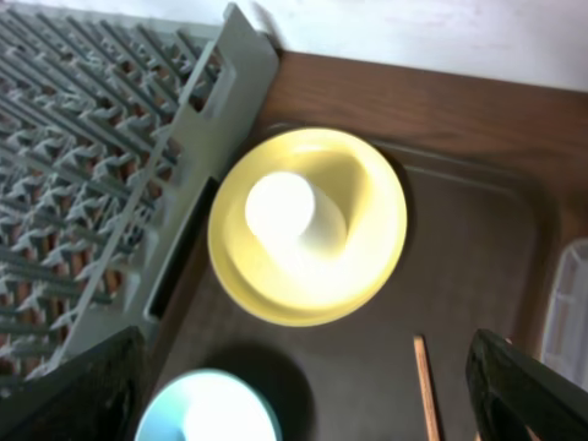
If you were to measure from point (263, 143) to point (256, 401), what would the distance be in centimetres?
23.3

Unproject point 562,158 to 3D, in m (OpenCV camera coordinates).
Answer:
(0.228, -0.052, 0.329)

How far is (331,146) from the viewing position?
382 mm

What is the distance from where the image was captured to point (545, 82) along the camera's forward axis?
0.350 metres

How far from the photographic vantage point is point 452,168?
1.155 ft

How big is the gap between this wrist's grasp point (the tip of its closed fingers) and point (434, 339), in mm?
253

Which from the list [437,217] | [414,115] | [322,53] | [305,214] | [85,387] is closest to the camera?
[85,387]

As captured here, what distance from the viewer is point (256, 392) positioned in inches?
13.48

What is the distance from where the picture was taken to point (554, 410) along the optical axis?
62 millimetres

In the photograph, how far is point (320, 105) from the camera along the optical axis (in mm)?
416

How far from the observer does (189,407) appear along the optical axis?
342 mm

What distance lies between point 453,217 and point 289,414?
216mm

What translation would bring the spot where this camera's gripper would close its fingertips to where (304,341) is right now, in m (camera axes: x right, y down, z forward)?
(0.007, 0.070, 0.249)

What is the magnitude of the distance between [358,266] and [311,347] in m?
0.080

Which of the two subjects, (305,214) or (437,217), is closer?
(305,214)

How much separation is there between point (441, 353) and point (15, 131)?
565mm

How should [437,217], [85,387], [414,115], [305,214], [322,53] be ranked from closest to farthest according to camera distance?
[85,387], [305,214], [437,217], [414,115], [322,53]

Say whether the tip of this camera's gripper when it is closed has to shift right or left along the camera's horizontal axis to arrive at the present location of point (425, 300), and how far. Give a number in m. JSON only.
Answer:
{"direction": "right", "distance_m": 0.107}

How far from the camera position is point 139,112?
477 millimetres

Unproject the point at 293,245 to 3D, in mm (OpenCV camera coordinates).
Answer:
(0, 19, 305)

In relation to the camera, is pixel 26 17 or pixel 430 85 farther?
pixel 26 17

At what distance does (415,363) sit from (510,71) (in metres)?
0.271

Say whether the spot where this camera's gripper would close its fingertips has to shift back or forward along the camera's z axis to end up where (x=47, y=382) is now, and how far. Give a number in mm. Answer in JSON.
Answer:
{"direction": "back", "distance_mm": 27}

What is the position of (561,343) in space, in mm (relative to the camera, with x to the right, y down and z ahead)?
(197, 91, 285)

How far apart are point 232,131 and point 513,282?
291mm

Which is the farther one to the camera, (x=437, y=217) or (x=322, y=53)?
(x=322, y=53)

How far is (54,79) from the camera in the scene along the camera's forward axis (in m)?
0.501
